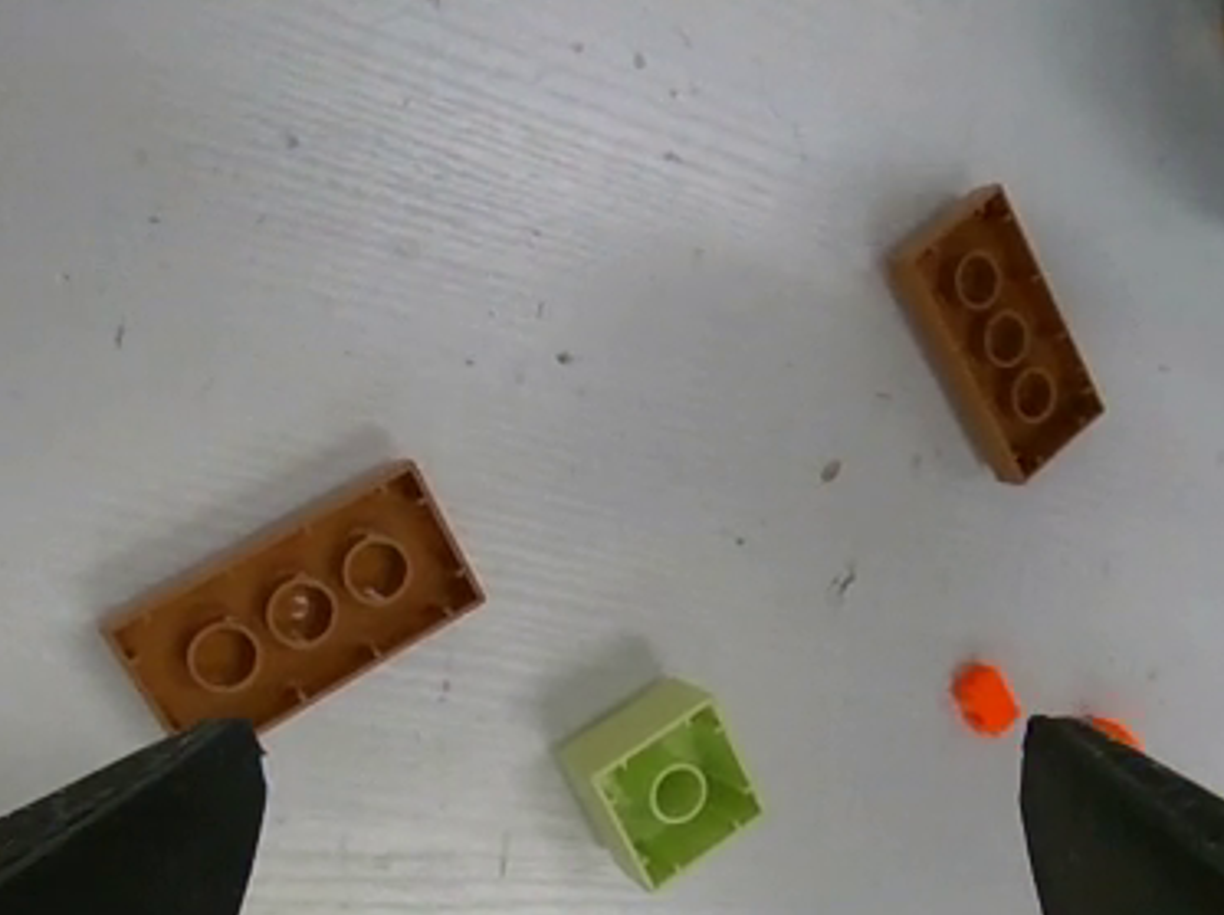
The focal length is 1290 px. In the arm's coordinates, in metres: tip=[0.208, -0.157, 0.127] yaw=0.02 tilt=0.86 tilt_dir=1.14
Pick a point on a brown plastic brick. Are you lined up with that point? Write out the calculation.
Brown plastic brick: at (356, 578)
Going straight down, the gripper lands at: (389, 619)
Error right in the image ≈ -0.006 m
Error up in the image ≈ 0.008 m
Image right, in the arm's axes = (cos(yaw), sin(yaw)) = (cos(0.02), sin(0.02)) = (1.000, 0.020)
Image up, in the arm's axes = (-sin(yaw), cos(yaw)) = (-0.020, 1.000)
Move = error right × image right + error up × image up = -0.006 × (1.000, 0.020) + 0.008 × (-0.020, 1.000) = (-0.006, 0.008) m
Target = tip + move = (0.208, -0.157) + (-0.006, 0.008) = (0.202, -0.149) m
Length of the move = √((-0.006)² + 0.008²) = 0.010 m
Lined up (within 0.02 m)? 0.010 < 0.02, so yes
